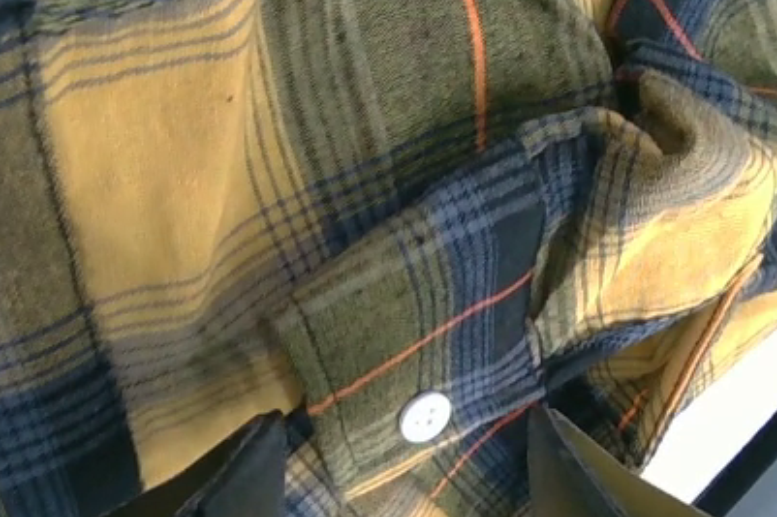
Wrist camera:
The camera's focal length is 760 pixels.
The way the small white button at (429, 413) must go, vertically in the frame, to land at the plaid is up.
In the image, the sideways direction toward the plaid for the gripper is left.
